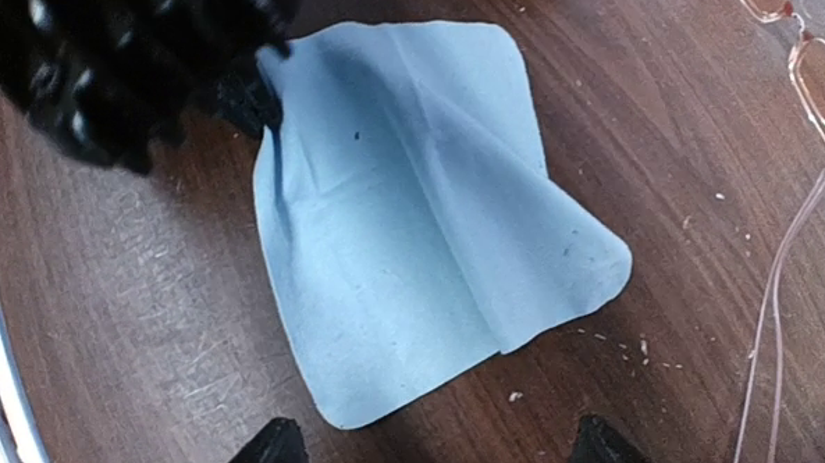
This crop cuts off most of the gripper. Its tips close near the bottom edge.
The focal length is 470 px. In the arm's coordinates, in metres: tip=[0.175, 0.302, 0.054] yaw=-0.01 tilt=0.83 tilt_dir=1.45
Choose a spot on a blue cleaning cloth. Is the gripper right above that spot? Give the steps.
Blue cleaning cloth: at (425, 245)
Where the gripper would land: (421, 426)
Offset right in the image ≈ 0.001 m
Offset up in the image ≈ 0.058 m
Image right, in the arm's axes = (cos(yaw), sin(yaw)) = (cos(-0.01), sin(-0.01)) = (1.000, -0.010)
Image up, in the arm's axes = (-sin(yaw), cos(yaw)) = (0.010, 1.000)
Move = offset right × image right + offset up × image up = 0.001 × (1.000, -0.010) + 0.058 × (0.010, 1.000) = (0.002, 0.058) m
Goal = tip + move = (0.175, 0.302) + (0.002, 0.058) = (0.177, 0.360) m
Length of the move = √(0.002² + 0.058²) = 0.058 m
Lined up (within 0.02 m)? 0.058 ≥ 0.02, so no
